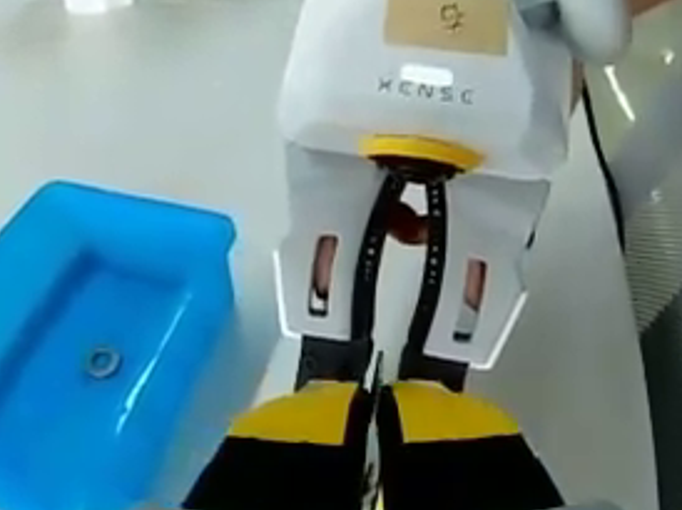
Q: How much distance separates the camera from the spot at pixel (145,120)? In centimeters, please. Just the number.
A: 41.1
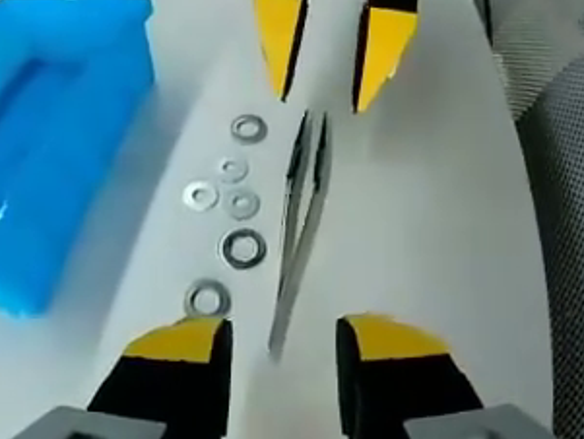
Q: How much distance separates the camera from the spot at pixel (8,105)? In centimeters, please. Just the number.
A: 20.6
